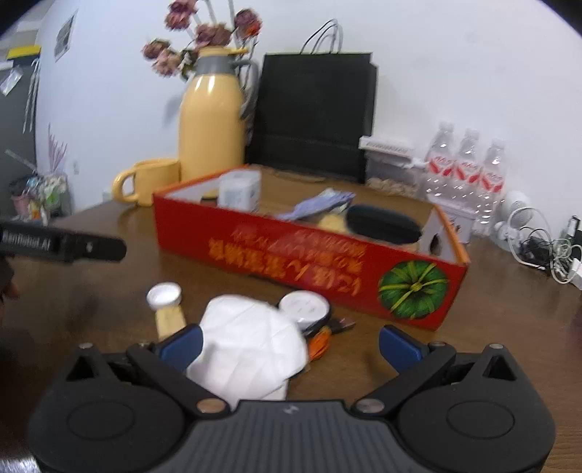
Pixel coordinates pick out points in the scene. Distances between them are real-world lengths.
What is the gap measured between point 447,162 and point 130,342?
23.85 inches

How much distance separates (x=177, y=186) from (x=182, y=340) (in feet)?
0.850

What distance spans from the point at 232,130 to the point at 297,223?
35.2 cm

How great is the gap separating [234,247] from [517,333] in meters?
0.329

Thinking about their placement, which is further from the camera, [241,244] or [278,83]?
[278,83]

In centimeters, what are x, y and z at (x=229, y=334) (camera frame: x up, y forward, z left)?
(-5.1, 18.3, 4.4)

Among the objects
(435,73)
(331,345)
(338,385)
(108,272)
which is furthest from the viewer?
(435,73)

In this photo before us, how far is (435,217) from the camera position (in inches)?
13.62

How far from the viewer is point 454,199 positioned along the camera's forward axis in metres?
0.496

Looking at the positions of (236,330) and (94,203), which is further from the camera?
(94,203)

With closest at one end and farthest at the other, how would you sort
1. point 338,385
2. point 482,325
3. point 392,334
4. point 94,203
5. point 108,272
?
point 392,334 → point 338,385 → point 482,325 → point 108,272 → point 94,203

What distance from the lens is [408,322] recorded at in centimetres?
22.5

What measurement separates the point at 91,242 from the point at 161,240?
15.6 centimetres

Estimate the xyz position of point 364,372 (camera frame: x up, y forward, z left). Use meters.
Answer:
(-0.079, 0.180, -0.053)

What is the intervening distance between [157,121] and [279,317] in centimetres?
95.0

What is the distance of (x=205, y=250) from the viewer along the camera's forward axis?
0.279m

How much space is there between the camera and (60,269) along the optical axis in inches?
9.65

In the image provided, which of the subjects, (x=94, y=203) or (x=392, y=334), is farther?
(x=94, y=203)

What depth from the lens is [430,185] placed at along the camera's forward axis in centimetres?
50.8

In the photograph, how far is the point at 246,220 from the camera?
0.789 ft

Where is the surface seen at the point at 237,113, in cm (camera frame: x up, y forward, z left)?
(28.7, 45.7, 10.5)

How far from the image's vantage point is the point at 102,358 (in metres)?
0.068

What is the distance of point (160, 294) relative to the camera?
218 mm
